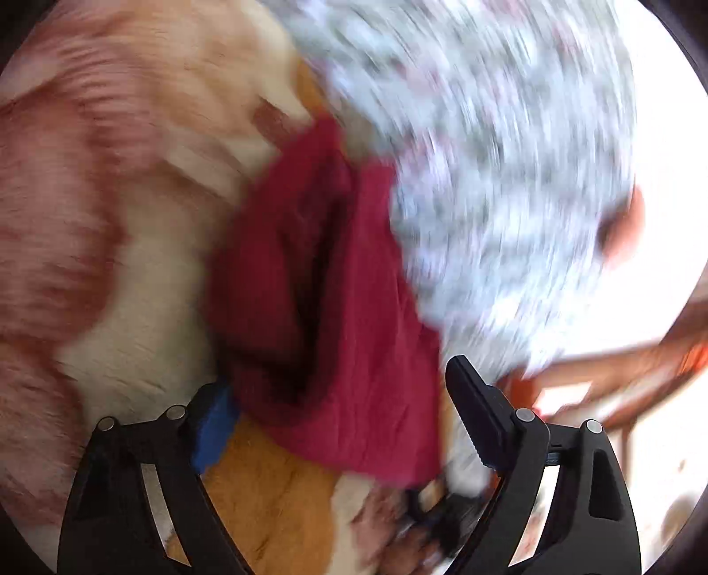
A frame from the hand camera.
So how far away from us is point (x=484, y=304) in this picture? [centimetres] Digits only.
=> 48.4
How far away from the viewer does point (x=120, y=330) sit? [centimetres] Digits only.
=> 6.2
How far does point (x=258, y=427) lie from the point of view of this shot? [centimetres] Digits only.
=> 11.5
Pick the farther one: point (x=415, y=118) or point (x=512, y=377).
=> point (x=512, y=377)
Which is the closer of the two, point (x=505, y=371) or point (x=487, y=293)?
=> point (x=487, y=293)
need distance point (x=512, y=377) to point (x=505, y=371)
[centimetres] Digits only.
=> 3.1
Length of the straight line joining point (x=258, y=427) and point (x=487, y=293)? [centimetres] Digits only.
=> 46.6
